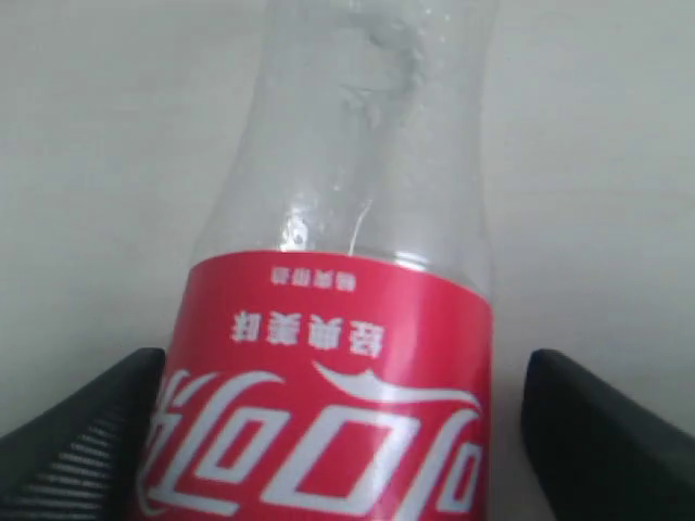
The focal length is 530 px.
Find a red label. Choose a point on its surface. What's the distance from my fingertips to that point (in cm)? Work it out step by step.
Where the fingertips would meet: at (352, 389), depth ≈ 12.0 cm
Red label: at (324, 395), depth ≈ 8.0 cm
Forward = object depth - fingertip depth = 8.0 - 12.0 = -4.0 cm
Right of the fingertips ≈ -0.5 cm
Down from the fingertips ≈ -1.0 cm
Straight-line distance = √(forward² + right² + down²) = √((-4.0)² + (-0.5)² + (-1.0)²) = 4.2 cm
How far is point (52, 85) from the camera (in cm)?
20.1
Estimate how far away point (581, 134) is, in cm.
15.9
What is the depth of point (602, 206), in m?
0.149
